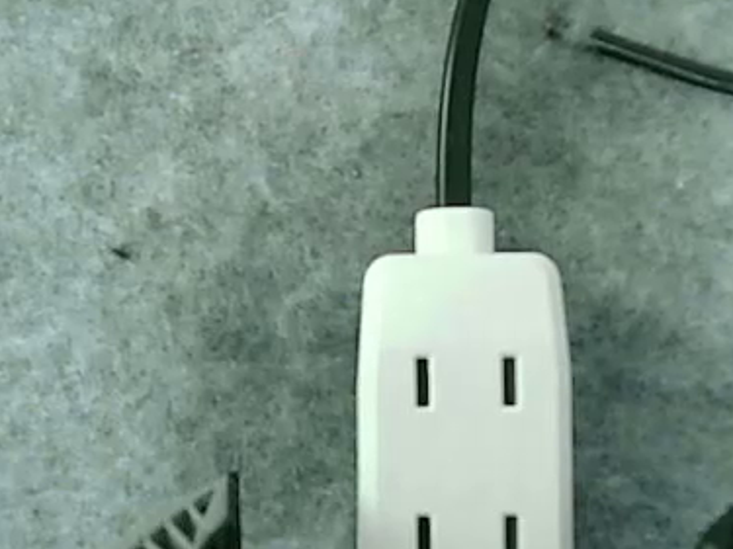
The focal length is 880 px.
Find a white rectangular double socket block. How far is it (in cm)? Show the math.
Pixel: (468, 372)
Opposite edges: (358, 405), (569, 405)
Apparent size = 569 - 358 = 211 px
Real size ~ 2.7 cm
Distance from the camera = focal length * real size / apparent size = 880 * 2.7 / 211 = 11.3 cm
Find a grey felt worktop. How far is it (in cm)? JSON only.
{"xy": [6, 180], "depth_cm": 14.5}
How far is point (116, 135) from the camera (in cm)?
14.4
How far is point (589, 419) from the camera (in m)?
0.141
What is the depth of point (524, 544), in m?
0.113
